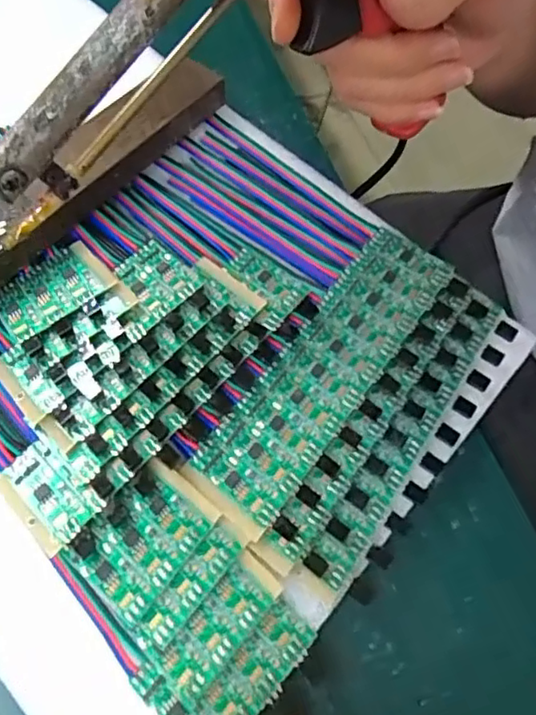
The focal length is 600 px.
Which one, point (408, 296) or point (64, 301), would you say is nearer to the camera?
point (64, 301)

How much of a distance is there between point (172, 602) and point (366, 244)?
0.14m

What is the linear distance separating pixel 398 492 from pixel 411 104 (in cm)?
14.7

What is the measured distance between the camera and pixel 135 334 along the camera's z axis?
0.21m

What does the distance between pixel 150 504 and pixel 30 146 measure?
0.12m

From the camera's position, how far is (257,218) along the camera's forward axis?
0.811 feet

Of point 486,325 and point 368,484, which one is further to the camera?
point 486,325

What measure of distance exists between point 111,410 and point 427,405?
0.365 ft

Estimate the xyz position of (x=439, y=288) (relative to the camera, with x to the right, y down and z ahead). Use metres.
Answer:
(0.064, -0.027, 0.234)

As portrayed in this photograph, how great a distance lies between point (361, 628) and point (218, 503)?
0.203ft

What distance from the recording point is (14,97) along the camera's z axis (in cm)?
38.2

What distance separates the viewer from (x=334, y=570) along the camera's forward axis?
0.21m

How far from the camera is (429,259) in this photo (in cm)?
23.9

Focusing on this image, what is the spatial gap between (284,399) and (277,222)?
2.99 inches

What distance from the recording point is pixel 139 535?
0.649 feet

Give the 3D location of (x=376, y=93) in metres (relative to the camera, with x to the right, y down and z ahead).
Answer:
(0.044, -0.106, 0.231)

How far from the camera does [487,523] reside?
0.23 metres

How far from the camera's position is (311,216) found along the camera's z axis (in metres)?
0.25

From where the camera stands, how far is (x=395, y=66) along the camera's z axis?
0.712 feet

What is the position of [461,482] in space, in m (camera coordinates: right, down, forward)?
(0.068, 0.042, 0.235)

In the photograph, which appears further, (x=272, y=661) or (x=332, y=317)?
(x=332, y=317)
